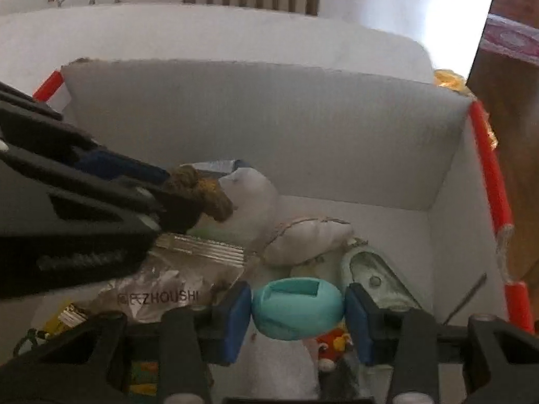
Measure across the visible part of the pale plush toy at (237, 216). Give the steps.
Real size ≈ 4.7 cm
Endpoints: (223, 241), (262, 175)
Size in pixels = sqrt((262 - 223)^2 + (241 - 175)^2) = 77 px
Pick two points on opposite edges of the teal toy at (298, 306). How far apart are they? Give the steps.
Real size ≈ 2.3 cm
Endpoints: (298, 277), (298, 339)
Size in pixels = 339 - 277 = 62 px
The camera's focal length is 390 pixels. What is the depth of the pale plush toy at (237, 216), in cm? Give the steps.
Depth = focal length * real size / size in pixels = 390 * 4.7 / 77 = 23.8 cm
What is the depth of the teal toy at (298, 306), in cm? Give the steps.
Depth = focal length * real size / size in pixels = 390 * 2.3 / 62 = 14.5 cm
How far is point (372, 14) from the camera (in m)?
1.121
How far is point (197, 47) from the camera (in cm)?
43.6
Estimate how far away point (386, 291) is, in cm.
22.7
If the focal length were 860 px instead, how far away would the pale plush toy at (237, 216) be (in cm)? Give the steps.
Depth = focal length * real size / size in pixels = 860 * 4.7 / 77 = 52.5 cm
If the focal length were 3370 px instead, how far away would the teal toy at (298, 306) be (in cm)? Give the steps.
Depth = focal length * real size / size in pixels = 3370 * 2.3 / 62 = 125.0 cm
